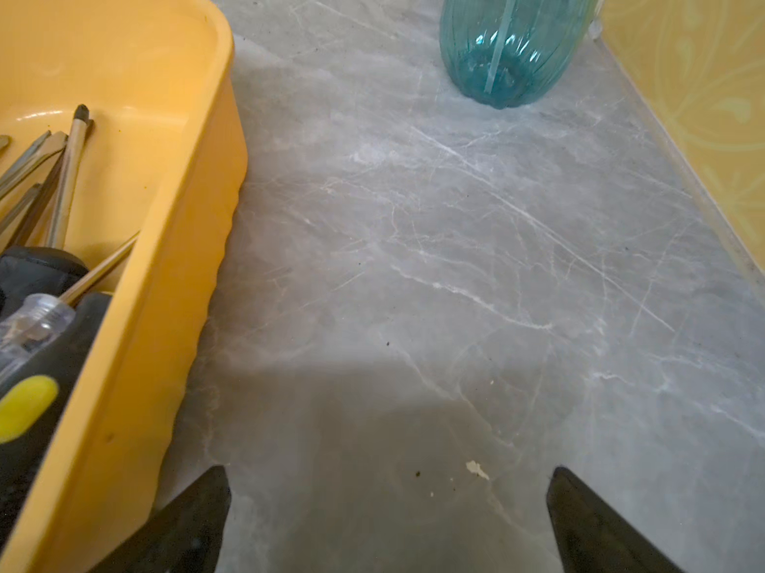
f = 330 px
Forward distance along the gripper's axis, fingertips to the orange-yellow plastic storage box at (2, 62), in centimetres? 14.1 centimeters.
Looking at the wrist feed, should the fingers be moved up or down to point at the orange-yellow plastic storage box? Up.
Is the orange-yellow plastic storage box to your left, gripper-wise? Yep.
